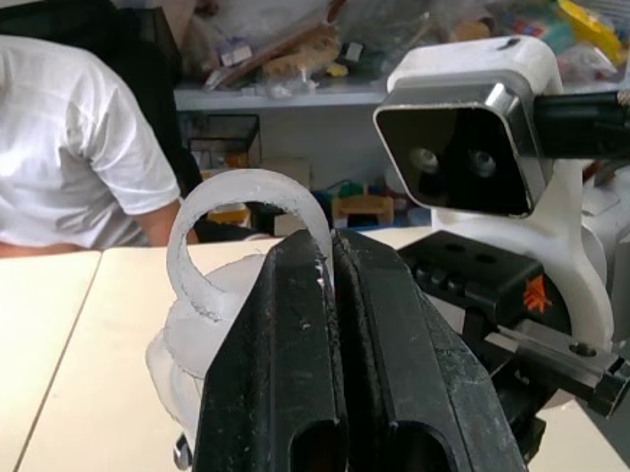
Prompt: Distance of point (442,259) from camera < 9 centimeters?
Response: No

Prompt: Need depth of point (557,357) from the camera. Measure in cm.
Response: 14.5

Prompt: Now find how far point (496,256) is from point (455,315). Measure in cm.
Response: 2.4

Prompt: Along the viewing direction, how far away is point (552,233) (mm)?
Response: 168

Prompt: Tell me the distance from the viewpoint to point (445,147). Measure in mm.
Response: 152

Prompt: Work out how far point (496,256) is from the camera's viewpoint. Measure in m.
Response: 0.168

